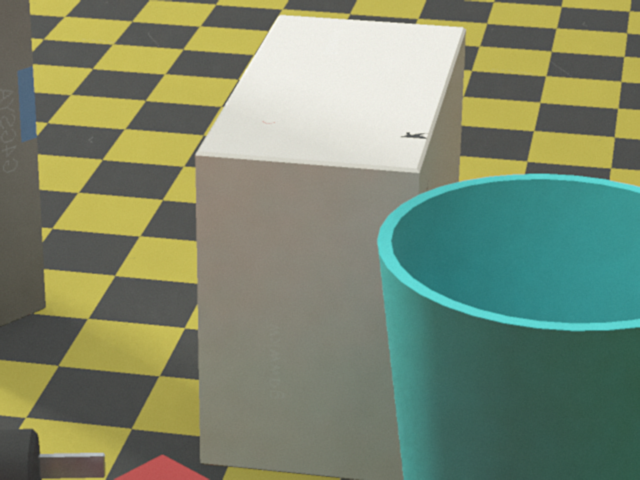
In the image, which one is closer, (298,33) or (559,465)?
(559,465)

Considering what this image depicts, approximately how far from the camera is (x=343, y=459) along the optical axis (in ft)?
1.688

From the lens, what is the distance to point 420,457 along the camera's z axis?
430 millimetres

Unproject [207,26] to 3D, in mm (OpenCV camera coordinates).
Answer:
(-49, -93, 848)

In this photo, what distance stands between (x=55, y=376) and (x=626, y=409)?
8.44 inches

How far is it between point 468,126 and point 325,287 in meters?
0.264

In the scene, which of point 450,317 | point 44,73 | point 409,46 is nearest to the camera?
point 450,317

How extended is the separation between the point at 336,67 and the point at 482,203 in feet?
0.317

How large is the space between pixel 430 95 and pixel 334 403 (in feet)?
0.283

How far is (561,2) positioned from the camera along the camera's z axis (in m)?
0.884

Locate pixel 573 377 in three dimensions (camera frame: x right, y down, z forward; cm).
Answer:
(5.2, 2.8, 39.7)

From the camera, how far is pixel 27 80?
570 mm

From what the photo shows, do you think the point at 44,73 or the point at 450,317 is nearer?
the point at 450,317

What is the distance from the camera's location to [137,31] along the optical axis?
0.841m

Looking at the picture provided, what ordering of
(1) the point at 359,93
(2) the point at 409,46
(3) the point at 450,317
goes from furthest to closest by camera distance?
(2) the point at 409,46, (1) the point at 359,93, (3) the point at 450,317

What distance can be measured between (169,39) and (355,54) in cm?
29.4

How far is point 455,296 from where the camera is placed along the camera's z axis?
46.2cm

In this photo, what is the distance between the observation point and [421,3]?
2.889 feet

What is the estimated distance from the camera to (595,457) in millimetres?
409

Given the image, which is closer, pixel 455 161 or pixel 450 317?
pixel 450 317

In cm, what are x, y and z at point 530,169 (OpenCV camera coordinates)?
(7.6, -2.6, 70.9)

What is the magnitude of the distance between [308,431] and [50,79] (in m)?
0.316

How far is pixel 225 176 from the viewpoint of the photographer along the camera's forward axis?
1.594 feet
